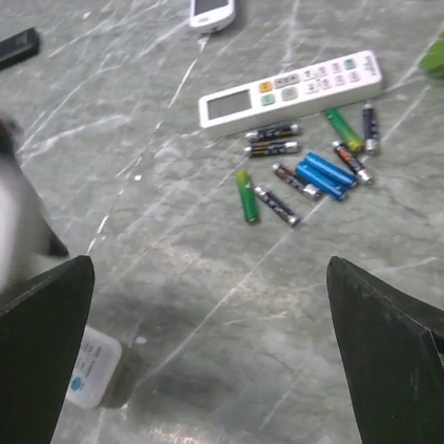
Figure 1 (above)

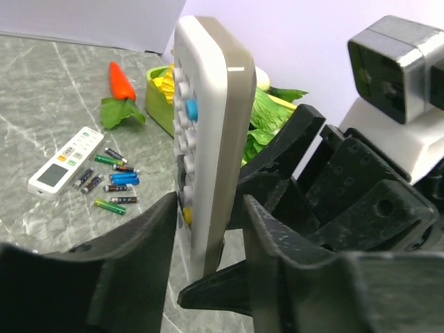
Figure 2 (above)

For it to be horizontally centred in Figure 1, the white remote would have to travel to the left.
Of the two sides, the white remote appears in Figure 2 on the left.
